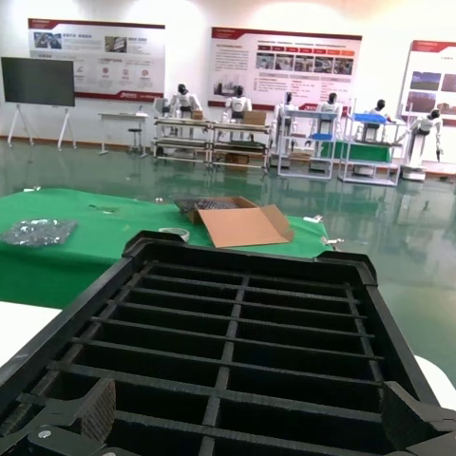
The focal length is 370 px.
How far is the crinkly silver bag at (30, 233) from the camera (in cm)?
84.6
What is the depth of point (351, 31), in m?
5.854
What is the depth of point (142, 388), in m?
0.305
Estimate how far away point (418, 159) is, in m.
5.954
